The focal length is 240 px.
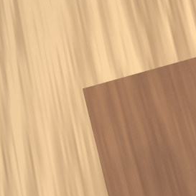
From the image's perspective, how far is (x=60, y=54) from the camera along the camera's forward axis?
0.185 meters

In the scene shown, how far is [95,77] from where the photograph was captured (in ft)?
0.580

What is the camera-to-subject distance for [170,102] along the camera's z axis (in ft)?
0.539

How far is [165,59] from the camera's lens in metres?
0.173

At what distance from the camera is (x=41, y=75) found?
18.3 cm

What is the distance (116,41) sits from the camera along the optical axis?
7.12 inches

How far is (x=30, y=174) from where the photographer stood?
0.167m

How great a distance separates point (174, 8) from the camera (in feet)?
0.593
